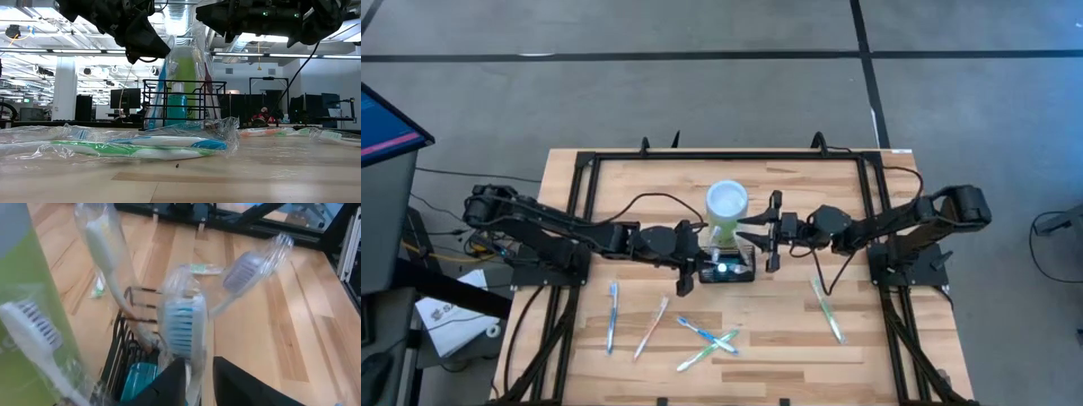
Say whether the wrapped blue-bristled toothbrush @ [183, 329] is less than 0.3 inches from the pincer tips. no
